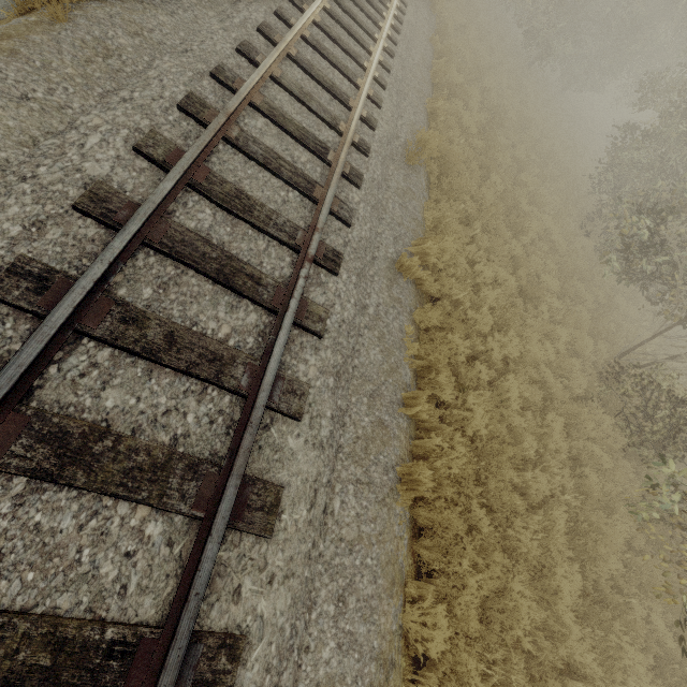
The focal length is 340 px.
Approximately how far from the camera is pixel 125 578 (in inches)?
86.3

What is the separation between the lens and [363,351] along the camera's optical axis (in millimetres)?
4371

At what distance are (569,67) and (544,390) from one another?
1204 inches

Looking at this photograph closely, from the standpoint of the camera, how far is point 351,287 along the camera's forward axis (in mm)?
4531

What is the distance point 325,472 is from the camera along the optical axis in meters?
3.35

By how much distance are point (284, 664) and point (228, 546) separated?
961mm

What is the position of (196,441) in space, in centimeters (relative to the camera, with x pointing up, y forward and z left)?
(-78, 274, 117)

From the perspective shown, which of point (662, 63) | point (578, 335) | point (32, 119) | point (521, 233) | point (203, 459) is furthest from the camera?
point (662, 63)

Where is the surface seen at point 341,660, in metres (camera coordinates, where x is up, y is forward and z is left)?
(-2.62, 2.83, 0.01)

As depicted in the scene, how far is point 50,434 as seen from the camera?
2.22 m

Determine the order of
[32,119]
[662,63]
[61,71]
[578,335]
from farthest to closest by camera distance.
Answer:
1. [662,63]
2. [578,335]
3. [61,71]
4. [32,119]

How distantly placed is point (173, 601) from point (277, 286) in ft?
9.11

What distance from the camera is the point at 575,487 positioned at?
6688mm

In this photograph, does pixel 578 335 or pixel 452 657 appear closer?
pixel 452 657

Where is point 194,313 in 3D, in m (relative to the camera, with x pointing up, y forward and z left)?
(0.27, 3.15, 1.36)

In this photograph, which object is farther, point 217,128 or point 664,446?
point 664,446

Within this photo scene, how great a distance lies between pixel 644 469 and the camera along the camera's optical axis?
27.3ft

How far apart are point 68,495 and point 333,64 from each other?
7997mm

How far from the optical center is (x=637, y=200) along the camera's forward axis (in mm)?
12141

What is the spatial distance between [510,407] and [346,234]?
13.9ft

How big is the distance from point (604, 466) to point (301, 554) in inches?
272

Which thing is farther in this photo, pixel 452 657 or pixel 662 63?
pixel 662 63

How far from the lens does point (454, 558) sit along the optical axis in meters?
4.16
